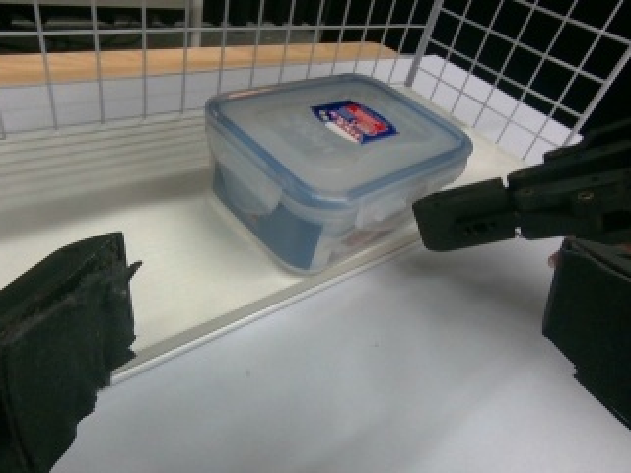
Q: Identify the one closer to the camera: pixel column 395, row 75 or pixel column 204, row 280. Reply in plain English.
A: That would be pixel column 204, row 280.
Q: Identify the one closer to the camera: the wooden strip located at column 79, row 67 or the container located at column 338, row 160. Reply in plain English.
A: That would be the container.
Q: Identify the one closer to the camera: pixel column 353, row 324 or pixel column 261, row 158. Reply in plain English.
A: That would be pixel column 261, row 158.
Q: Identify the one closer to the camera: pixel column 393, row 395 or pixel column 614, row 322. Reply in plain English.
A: That would be pixel column 614, row 322.
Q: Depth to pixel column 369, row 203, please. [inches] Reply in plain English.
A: Its depth is about 7.2 inches.
